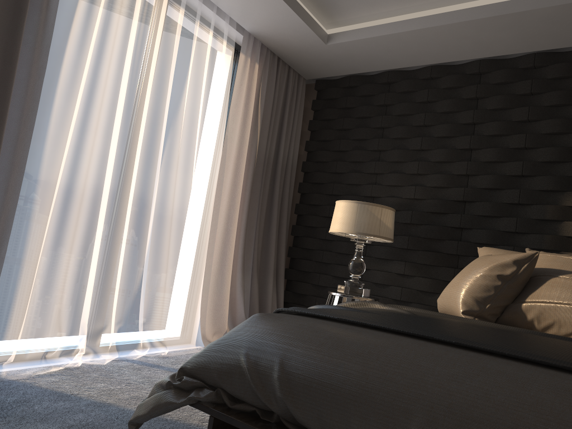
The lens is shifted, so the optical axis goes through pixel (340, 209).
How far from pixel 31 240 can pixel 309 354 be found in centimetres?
179

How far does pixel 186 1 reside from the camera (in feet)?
11.0

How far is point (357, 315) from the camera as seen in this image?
1.82 m

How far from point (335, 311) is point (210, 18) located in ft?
8.46

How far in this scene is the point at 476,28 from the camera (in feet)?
10.9

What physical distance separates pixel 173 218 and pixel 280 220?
3.98ft

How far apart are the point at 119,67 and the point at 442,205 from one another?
2.36 meters

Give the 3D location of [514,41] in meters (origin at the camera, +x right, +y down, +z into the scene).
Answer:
(1.21, -1.17, 3.40)

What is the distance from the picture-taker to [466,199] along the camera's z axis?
11.8 feet

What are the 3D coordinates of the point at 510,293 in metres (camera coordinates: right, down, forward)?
(0.80, 0.39, 2.30)

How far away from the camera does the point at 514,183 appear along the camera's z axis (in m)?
3.45

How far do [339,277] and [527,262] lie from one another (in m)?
2.07

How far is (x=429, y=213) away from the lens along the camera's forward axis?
3773 millimetres

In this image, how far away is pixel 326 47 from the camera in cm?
396

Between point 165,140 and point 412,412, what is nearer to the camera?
point 412,412

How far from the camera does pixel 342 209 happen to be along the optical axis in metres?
3.37

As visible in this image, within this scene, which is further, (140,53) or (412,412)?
(140,53)

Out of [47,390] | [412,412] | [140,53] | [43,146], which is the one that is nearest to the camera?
[412,412]

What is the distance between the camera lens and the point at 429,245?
3734 millimetres

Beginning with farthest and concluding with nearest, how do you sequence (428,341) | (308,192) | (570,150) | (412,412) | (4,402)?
1. (308,192)
2. (570,150)
3. (4,402)
4. (428,341)
5. (412,412)

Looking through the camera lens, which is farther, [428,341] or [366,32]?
[366,32]

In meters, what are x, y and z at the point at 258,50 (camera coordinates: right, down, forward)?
(-0.67, -1.30, 4.01)

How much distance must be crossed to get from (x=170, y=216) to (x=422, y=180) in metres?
1.90
